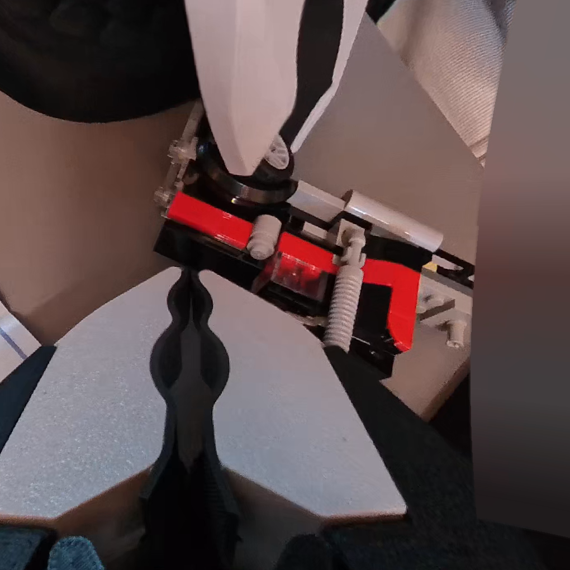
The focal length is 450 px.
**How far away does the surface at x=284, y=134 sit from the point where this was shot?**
Approximately 138 mm.

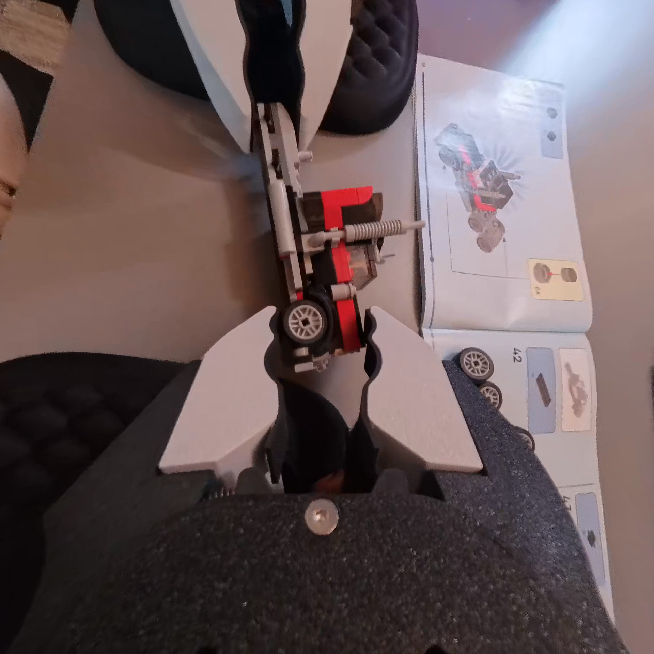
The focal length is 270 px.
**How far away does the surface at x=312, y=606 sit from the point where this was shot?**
Approximately 40 mm.

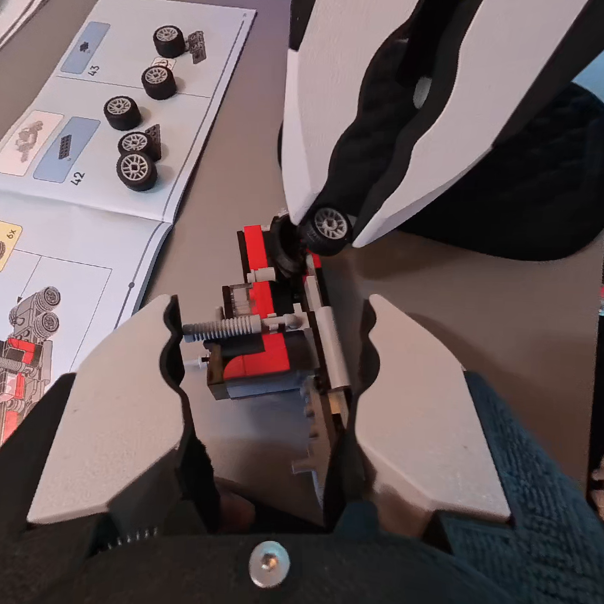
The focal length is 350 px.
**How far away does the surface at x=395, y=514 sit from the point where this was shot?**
Approximately 66 mm.

